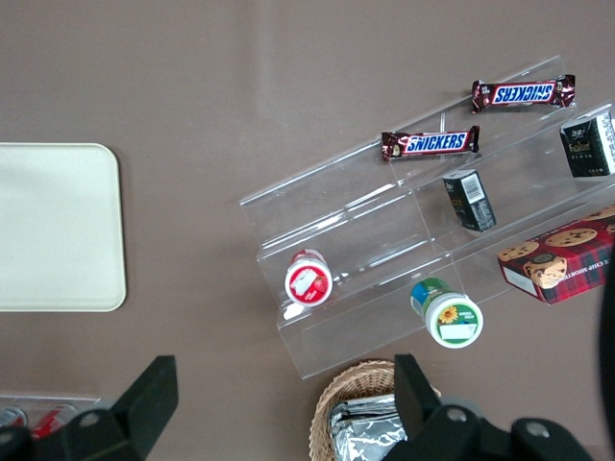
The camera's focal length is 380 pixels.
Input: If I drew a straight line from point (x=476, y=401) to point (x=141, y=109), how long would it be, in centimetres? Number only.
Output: 69.2
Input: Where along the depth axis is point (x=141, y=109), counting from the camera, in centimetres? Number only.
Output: 55.2
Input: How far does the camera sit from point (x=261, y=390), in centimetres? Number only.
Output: 60.9
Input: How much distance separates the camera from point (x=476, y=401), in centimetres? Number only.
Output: 63.0
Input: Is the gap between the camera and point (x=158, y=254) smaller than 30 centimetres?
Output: Nope
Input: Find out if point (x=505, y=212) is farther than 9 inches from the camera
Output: Yep
